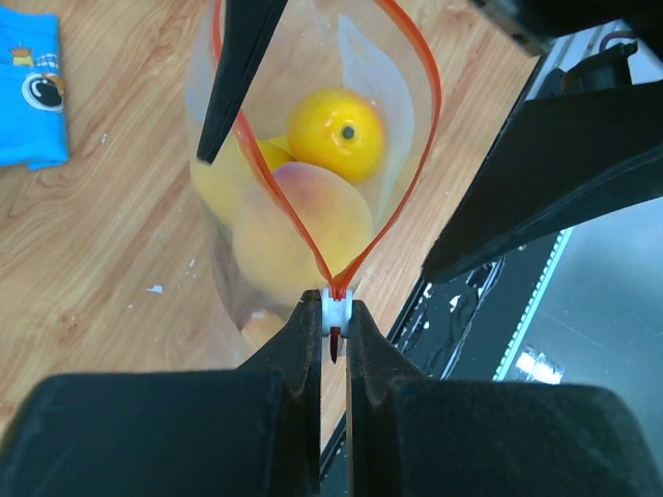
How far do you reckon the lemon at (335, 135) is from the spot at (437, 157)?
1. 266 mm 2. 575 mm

1

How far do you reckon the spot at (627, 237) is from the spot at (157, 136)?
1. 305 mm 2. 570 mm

2

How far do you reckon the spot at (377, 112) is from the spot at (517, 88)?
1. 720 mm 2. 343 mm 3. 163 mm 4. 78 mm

2

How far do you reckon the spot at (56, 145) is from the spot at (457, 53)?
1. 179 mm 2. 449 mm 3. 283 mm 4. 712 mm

2

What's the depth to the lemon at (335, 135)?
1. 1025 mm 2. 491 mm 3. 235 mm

3

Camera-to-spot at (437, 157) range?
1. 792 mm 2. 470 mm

2

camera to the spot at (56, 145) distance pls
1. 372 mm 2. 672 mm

1

